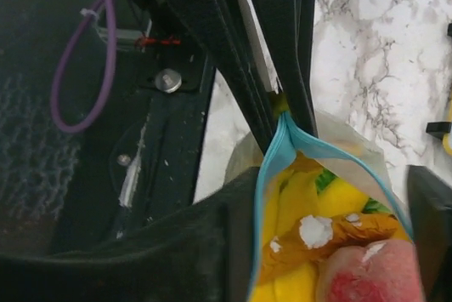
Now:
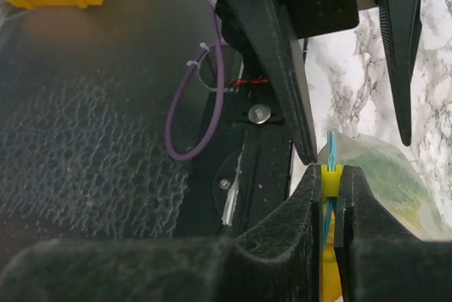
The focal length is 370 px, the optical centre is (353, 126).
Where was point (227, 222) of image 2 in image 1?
[125, 203]
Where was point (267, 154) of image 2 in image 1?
[175, 127]
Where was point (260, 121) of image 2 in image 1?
[169, 88]
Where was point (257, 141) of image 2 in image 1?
[165, 112]
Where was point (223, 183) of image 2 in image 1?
[123, 158]
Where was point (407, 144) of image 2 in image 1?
moved
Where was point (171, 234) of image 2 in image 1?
[56, 215]
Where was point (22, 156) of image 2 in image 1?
out of view
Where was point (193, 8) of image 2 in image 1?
out of view
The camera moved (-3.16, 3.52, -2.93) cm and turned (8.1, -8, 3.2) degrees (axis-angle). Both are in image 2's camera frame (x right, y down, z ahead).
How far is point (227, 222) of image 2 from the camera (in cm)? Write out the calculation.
Match in image 1: (125, 203)
Lens distortion: small
Corrected for the turn = (125, 203) rotated by (-8.1, 8, -3.2) degrees = (189, 263)
Parallax in y = 263 − 222 = 41 px
Pixels from centre = 263 − 126 = 137 px
Depth = (focal length × move down − pixels from centre × move ahead) ÷ parallax = (370 × 3.52 − 137 × (-2.93)) ÷ 41 = (1302.4 − (-401.41)) ÷ 41 = 1703.81 ÷ 41 = 41.6 cm
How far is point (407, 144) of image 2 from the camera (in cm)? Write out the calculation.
Match in image 1: it moved, so can't triangulate
Depth by eye ≈ 17.1 cm
